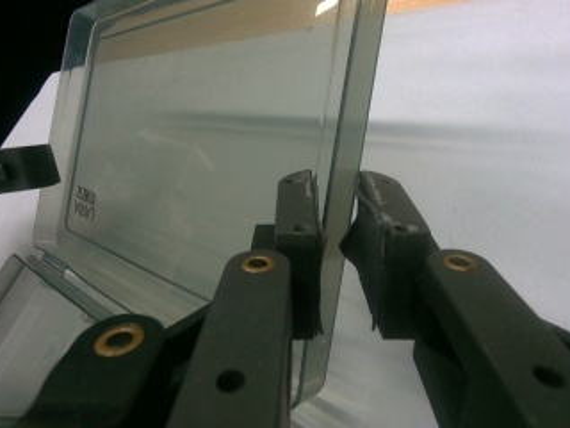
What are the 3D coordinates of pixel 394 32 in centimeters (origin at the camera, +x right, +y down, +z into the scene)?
(5.6, -9.2, 19.4)

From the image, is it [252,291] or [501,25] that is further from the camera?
[501,25]

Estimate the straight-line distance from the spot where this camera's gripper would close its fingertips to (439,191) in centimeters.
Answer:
5.5

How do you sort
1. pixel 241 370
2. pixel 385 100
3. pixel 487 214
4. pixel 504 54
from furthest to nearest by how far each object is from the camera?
1. pixel 385 100
2. pixel 504 54
3. pixel 487 214
4. pixel 241 370

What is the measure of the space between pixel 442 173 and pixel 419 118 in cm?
3.1

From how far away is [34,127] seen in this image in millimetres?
416

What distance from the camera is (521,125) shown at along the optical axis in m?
0.14

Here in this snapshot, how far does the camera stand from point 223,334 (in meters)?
0.06

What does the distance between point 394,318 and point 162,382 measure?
1.81 inches

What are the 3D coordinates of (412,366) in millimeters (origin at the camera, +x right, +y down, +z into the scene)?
(41, 49, 122)

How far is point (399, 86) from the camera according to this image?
0.577ft

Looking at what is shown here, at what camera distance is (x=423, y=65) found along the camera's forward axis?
17.4 cm

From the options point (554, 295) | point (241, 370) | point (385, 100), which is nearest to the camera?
point (241, 370)

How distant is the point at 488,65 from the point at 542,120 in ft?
0.12

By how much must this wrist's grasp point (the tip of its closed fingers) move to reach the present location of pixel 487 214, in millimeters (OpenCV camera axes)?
(54, -6, 18)

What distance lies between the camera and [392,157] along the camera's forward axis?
6.36 inches

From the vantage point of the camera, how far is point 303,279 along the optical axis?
7.7cm

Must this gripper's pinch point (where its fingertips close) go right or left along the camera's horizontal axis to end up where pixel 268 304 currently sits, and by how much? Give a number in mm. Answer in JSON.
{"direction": "left", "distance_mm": 18}

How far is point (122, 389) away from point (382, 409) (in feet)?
0.32

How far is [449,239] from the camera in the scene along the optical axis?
0.13 metres

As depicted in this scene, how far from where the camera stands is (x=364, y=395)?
0.13m

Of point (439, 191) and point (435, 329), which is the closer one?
point (435, 329)

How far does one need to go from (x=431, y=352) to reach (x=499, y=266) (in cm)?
6.9

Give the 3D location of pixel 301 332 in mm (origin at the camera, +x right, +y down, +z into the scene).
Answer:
(4, 24, 79)

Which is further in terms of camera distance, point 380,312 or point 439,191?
point 439,191

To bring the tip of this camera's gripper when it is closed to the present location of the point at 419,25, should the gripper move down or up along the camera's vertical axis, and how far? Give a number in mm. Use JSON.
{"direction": "up", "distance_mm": 99}

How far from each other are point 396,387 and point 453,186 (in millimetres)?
74
